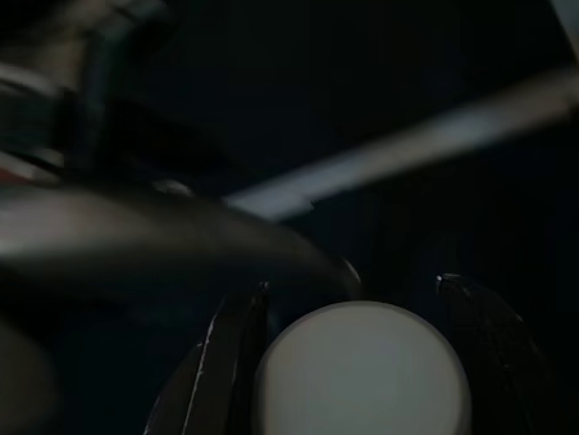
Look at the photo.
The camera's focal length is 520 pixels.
Q: What's the distance to the white-capped bottle seen at x=360, y=404 from the camera position?
[A] 75 millimetres [B] 123 millimetres
A: [A] 75 millimetres
Q: I want to know how far pixel x=366, y=418 is from the camera.
[A] 178 millimetres [B] 114 millimetres [C] 47 millimetres [D] 73 millimetres
A: [D] 73 millimetres
Q: Find the distance between pixel x=387, y=152 and the camera.
[A] 498 millimetres [B] 157 millimetres [C] 886 millimetres [D] 280 millimetres
A: [C] 886 millimetres
Q: So how far away from us is pixel x=507, y=316 in this picture?
[A] 42 millimetres [B] 91 millimetres [C] 19 millimetres [D] 196 millimetres
A: [B] 91 millimetres
Q: What's the camera's distance to pixel x=281, y=411?
[A] 76 millimetres [B] 46 millimetres
A: [A] 76 millimetres
Q: Give me the depth of pixel x=434, y=413.
[A] 311 millimetres [B] 35 millimetres [C] 150 millimetres [D] 73 millimetres
A: [D] 73 millimetres
